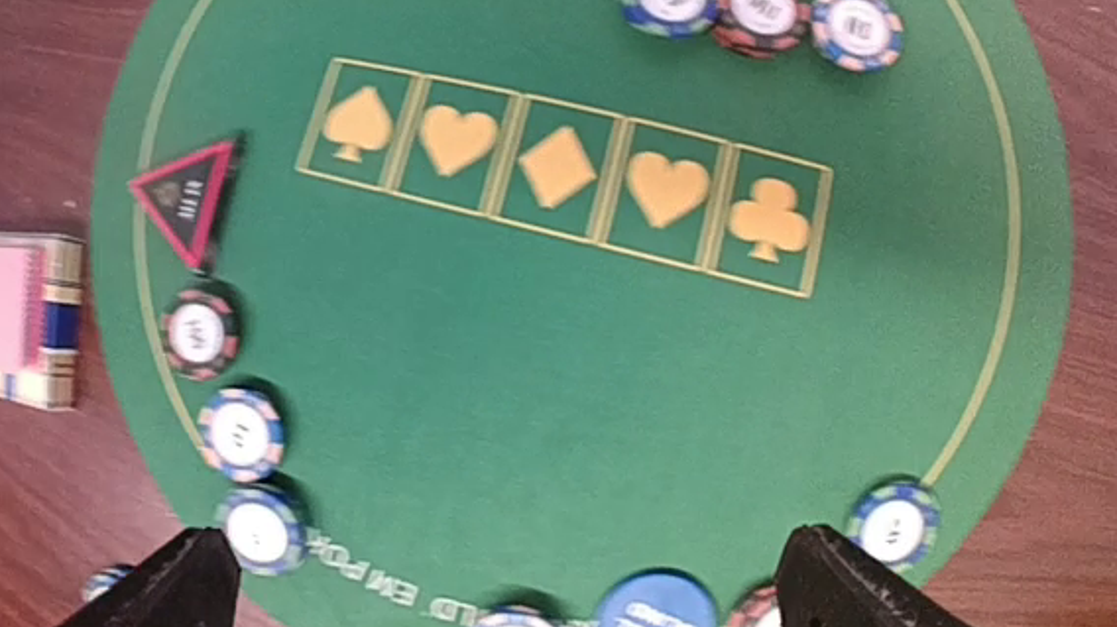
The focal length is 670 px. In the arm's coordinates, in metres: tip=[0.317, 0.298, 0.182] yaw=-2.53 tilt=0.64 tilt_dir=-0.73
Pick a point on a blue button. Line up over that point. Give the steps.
Blue button: at (659, 626)
Where the gripper would land: (579, 445)
Error right in the image ≈ 0.032 m
Error up in the image ≈ -0.078 m
Image right, in the arm's axes = (cos(yaw), sin(yaw)) = (cos(-2.53), sin(-2.53)) = (-0.819, -0.574)
Image up, in the arm's axes = (-sin(yaw), cos(yaw)) = (0.574, -0.819)
Move = error right × image right + error up × image up = 0.032 × (-0.819, -0.574) + (-0.078) × (0.574, -0.819) = (-0.071, 0.046) m
Goal = tip + move = (0.317, 0.298) + (-0.071, 0.046) = (0.246, 0.344) m
Distance to move = √((-0.071)² + 0.046²) = 0.085 m
Lined up to begin with (within 0.02 m)? 0.085 ≥ 0.02, so no
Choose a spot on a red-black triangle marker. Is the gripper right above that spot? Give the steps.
Red-black triangle marker: at (179, 193)
Where the gripper would land: (579, 445)
Error right in the image ≈ -0.178 m
Error up in the image ≈ 0.110 m
Image right, in the arm's axes = (cos(yaw), sin(yaw)) = (cos(-2.53), sin(-2.53)) = (-0.819, -0.574)
Image up, in the arm's axes = (-sin(yaw), cos(yaw)) = (0.574, -0.819)
Move = error right × image right + error up × image up = -0.178 × (-0.819, -0.574) + 0.110 × (0.574, -0.819) = (0.209, 0.012) m
Goal = tip + move = (0.317, 0.298) + (0.209, 0.012) = (0.526, 0.310) m
Distance to move = √(0.209² + 0.012²) = 0.209 m
Lined up (within 0.02 m)? 0.209 ≥ 0.02, so no
